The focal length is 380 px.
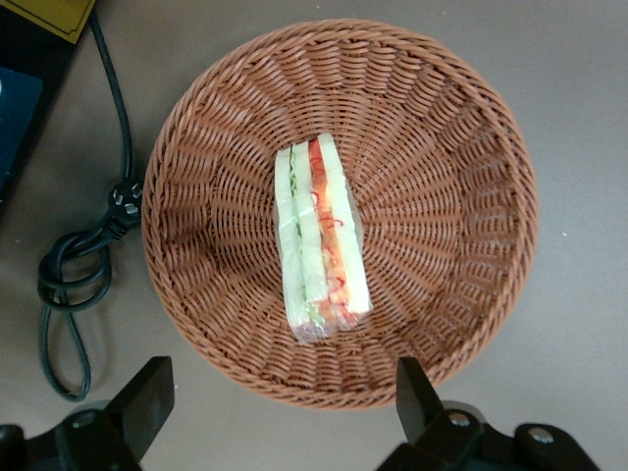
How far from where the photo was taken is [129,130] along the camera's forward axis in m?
0.327

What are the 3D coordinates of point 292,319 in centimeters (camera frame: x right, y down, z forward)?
(-1.3, 4.5, 21.6)

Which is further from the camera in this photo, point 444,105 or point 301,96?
point 301,96

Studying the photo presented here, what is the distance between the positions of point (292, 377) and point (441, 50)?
27.1cm

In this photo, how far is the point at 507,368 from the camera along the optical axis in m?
0.354

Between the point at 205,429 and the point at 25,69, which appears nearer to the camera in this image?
the point at 25,69

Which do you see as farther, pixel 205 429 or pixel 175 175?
pixel 205 429

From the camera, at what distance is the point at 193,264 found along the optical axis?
1.029ft

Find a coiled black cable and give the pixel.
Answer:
(87, 246)

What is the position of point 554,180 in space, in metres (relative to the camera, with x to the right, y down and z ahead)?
(0.205, -0.052, 0.325)

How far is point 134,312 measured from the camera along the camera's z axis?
1.172 feet

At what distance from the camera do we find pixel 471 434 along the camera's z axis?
97 millimetres

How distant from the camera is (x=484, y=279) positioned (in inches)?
11.75

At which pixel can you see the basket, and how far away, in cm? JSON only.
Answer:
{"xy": [443, 196], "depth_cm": 31.2}

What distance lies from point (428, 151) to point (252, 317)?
0.206m

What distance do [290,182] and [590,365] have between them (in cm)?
32.4

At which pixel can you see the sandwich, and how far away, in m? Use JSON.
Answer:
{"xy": [320, 236], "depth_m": 0.240}

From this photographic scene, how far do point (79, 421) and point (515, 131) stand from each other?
0.288m

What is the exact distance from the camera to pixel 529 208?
0.272 meters

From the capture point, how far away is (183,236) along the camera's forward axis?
1.012 ft
